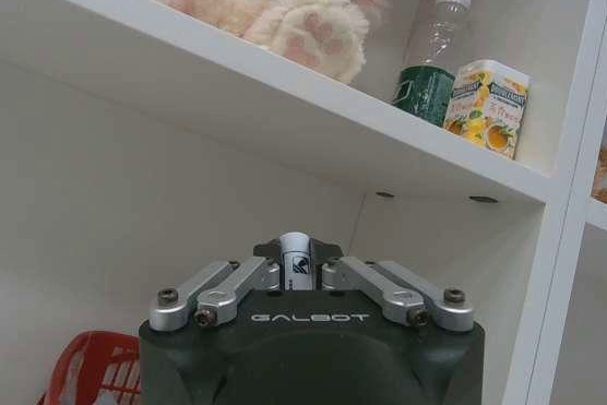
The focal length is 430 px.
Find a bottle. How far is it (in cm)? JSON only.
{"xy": [424, 91], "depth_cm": 37.1}
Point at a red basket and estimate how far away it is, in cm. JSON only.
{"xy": [98, 364], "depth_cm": 38.5}
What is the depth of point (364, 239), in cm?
47.5
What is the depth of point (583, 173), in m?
0.293
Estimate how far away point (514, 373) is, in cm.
26.4
